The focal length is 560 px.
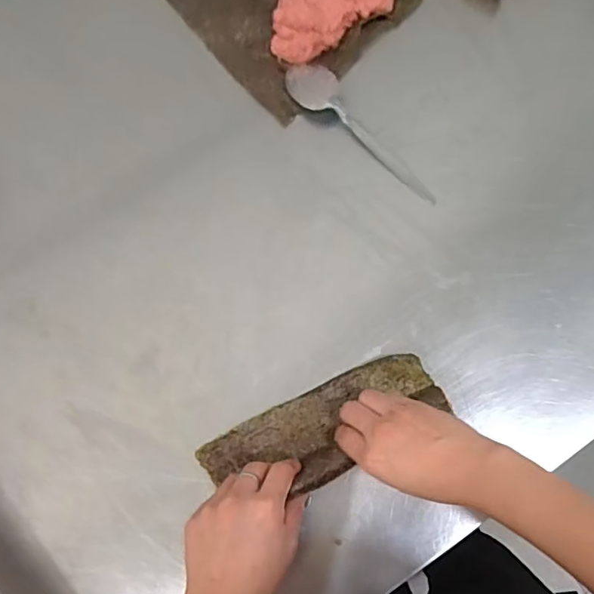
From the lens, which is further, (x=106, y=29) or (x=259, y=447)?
(x=106, y=29)

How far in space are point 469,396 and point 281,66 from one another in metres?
0.329

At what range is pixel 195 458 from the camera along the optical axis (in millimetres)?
472

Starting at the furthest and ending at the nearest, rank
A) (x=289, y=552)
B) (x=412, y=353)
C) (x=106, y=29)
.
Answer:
(x=106, y=29), (x=412, y=353), (x=289, y=552)

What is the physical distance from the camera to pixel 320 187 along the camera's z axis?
0.529m

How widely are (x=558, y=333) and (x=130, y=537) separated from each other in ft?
1.333

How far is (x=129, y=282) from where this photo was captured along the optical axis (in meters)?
0.525

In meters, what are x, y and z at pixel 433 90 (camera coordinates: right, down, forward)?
(0.126, -0.172, 0.529)

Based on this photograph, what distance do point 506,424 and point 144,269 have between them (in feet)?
1.098

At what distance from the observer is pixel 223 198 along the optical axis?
1.753ft

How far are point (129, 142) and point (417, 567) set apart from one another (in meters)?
0.431

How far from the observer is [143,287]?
0.522m

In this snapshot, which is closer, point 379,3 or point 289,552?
point 289,552

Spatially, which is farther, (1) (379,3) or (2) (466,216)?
(1) (379,3)

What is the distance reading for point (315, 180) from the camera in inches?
20.92

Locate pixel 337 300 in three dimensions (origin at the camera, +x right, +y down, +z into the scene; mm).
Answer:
(39, 8, 496)

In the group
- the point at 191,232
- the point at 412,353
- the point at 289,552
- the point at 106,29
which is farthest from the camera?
the point at 106,29

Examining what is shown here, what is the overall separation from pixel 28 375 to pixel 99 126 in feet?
0.707

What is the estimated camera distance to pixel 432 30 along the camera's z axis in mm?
549

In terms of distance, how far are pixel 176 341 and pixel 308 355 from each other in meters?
0.109

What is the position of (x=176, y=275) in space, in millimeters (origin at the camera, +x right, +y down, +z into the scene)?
(-94, -10, 519)

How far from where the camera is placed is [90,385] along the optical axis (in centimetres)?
50.9

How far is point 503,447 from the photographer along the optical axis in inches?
13.82
